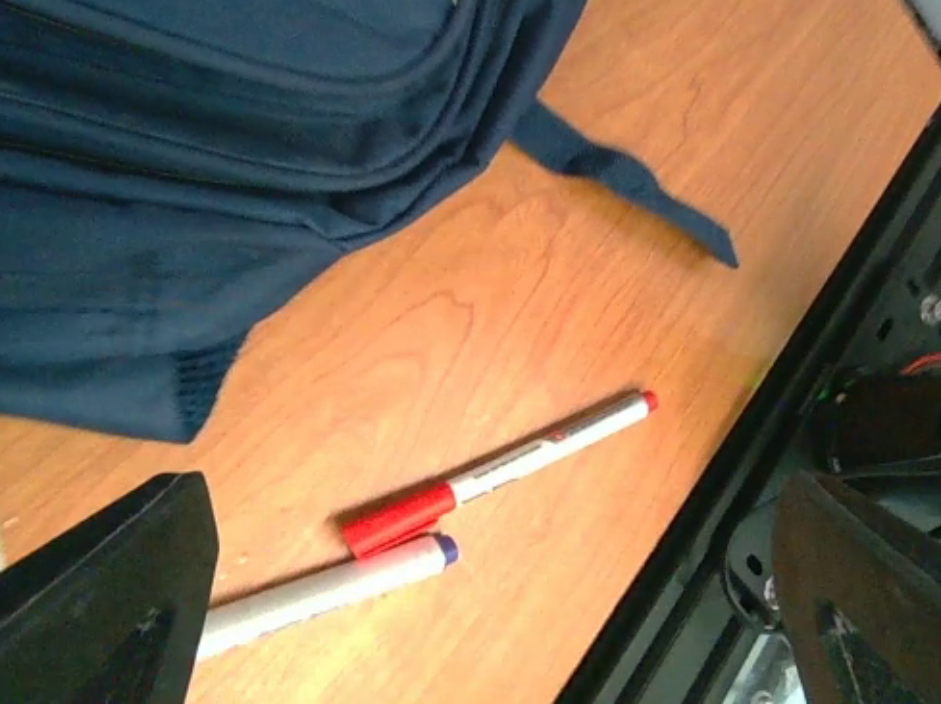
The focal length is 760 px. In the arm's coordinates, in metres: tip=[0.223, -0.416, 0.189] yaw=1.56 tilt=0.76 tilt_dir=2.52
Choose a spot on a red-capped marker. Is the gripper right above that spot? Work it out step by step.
Red-capped marker: at (391, 524)
Going straight down, the gripper lands at: (239, 431)
Gap right in the picture ≈ 0.050 m
Gap up in the picture ≈ -0.032 m
Picture right, in the arm's axes = (cos(yaw), sin(yaw)) = (cos(1.56), sin(1.56)) = (0.011, 1.000)
Picture up, in the arm's axes = (-sin(yaw), cos(yaw)) = (-1.000, 0.011)
Move = gap right * picture right + gap up * picture up = 0.050 * (0.011, 1.000) + (-0.032) * (-1.000, 0.011) = (0.033, 0.050) m
Target = tip + move = (0.223, -0.416) + (0.033, 0.050) = (0.256, -0.366) m
Length of the move = sqrt(0.033^2 + 0.050^2) = 0.060 m
Lined up (within 0.02 m)? 0.060 >= 0.02, so no
